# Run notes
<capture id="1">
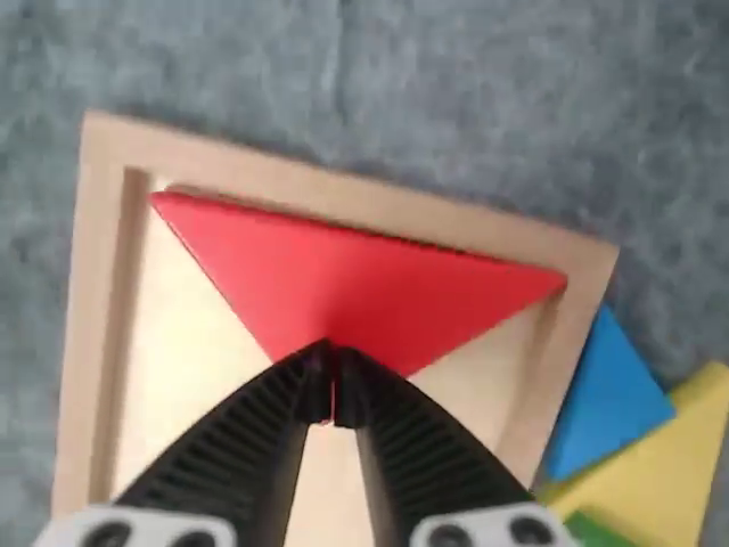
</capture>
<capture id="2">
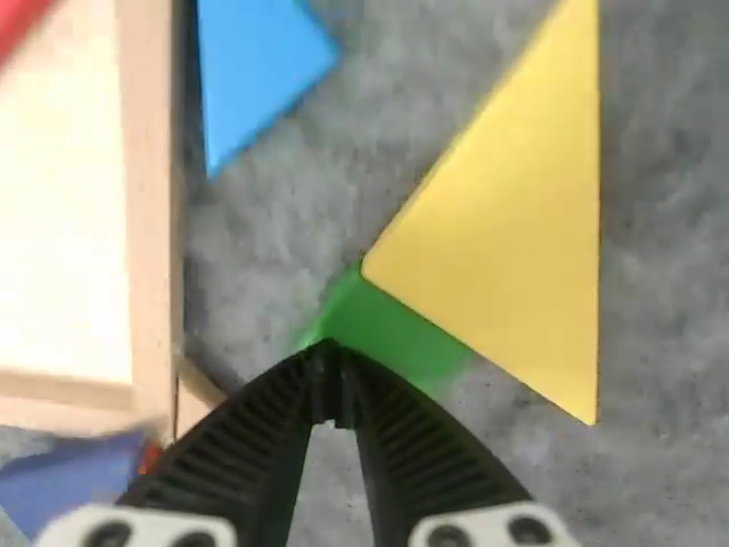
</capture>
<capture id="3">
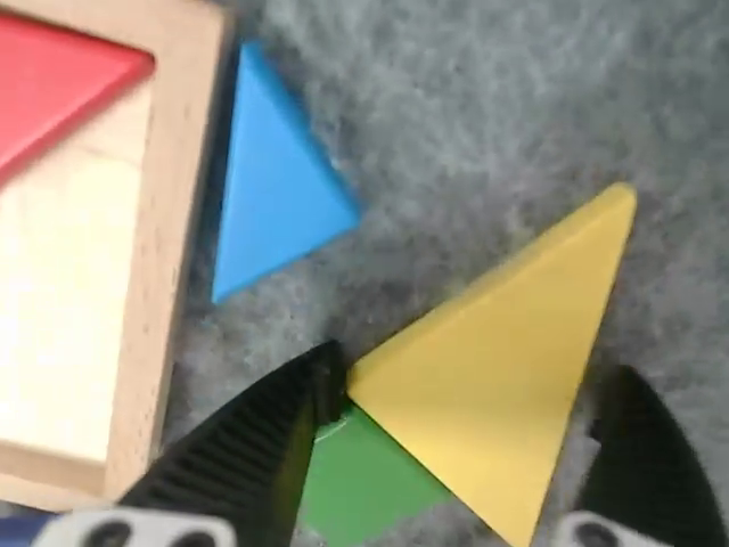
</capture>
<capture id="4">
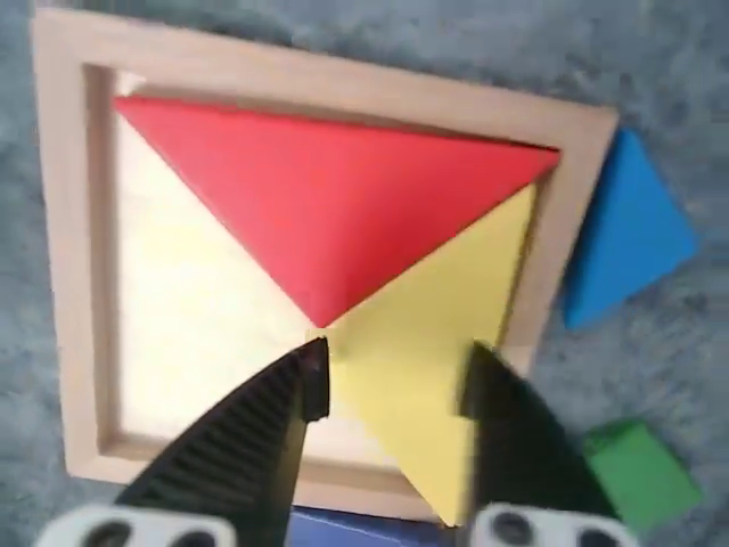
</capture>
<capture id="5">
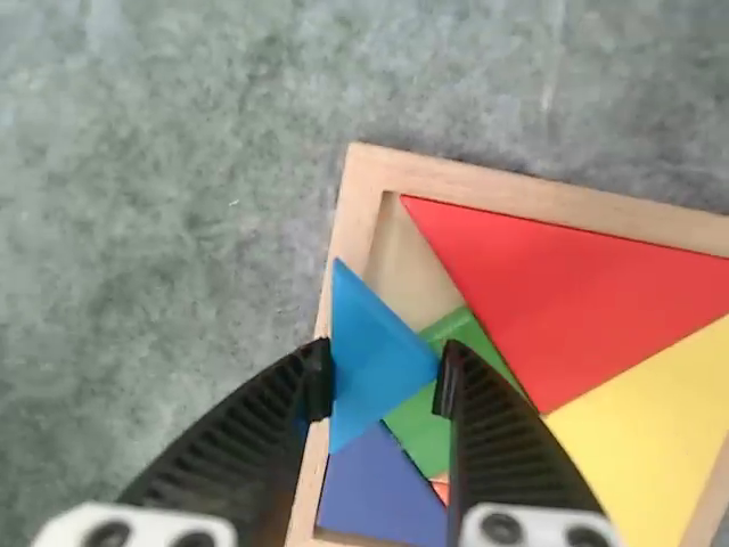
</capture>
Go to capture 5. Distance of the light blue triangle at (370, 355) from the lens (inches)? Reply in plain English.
The camera is 4.7 inches from the light blue triangle at (370, 355).
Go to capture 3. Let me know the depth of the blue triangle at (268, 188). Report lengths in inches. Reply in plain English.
Roughly 3.5 inches.
